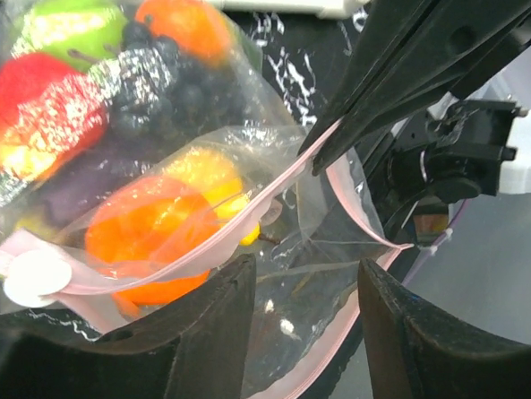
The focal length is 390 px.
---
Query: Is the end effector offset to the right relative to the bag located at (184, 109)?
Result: yes
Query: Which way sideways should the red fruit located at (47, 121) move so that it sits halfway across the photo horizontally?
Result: right
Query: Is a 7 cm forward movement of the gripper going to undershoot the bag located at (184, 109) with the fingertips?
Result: yes
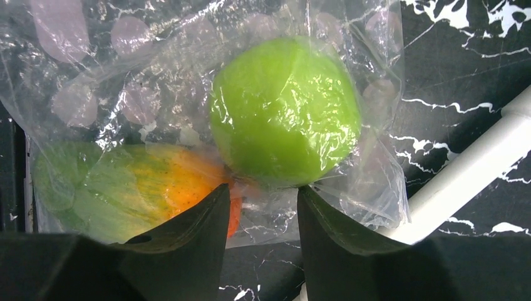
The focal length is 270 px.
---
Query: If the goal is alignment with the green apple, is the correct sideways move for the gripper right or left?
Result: right
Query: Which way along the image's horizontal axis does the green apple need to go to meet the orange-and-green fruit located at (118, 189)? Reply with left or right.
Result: left
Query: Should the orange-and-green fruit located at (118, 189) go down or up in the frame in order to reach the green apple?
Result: up
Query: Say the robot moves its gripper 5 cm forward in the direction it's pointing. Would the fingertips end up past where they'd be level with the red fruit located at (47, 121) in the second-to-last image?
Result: no
